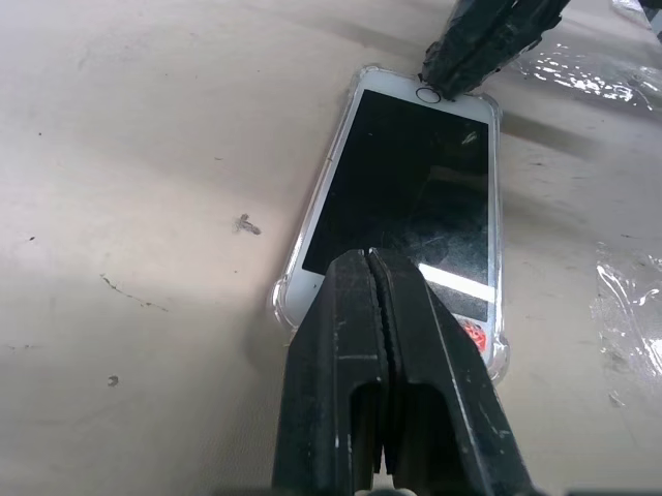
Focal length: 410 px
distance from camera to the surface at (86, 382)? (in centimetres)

8.9

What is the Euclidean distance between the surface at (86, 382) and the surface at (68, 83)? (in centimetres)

10.8

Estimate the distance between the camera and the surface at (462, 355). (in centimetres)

6.3

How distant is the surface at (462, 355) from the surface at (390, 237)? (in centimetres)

5.7

